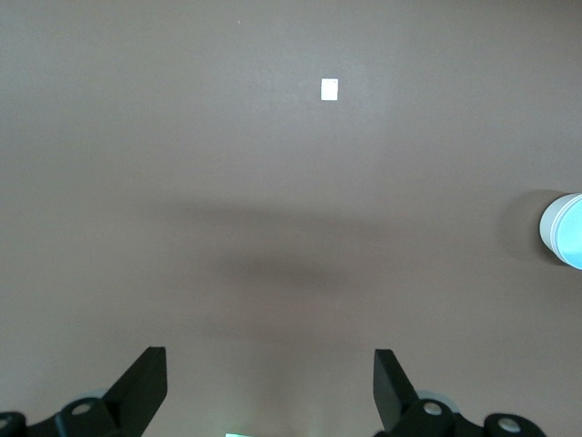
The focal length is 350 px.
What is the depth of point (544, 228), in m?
0.568
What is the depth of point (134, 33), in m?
0.525
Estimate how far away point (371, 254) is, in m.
0.598
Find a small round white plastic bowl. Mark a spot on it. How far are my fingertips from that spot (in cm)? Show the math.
Where the fingertips would meet: at (271, 355), depth: about 16.4 cm
Small round white plastic bowl: at (560, 223), depth: about 54.0 cm
Ahead = object depth - fingertip depth = 54.0 - 16.4 = 37.6 cm
Right of the fingertips: about 42.3 cm
Down from the fingertips: about -6.1 cm
Straight-line distance = sqrt(ahead^2 + right^2 + down^2) = sqrt(37.6^2 + 42.3^2 + (-6.1)^2) = 56.9 cm
